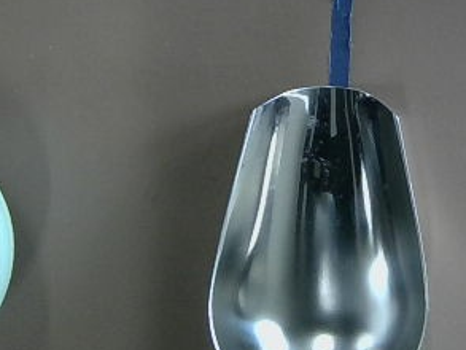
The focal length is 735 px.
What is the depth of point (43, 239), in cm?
38.5
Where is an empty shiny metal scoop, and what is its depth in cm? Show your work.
Position in the image: (317, 253)
Endpoints: (212, 280), (423, 280)
Size in pixels = 423 − 212 = 211 px
Physical size ≈ 9.6 cm
Depth = focal length × physical size / size in pixels = 735 × 9.6 / 211 = 33.4 cm
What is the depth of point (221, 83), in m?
0.371
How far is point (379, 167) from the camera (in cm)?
34.3
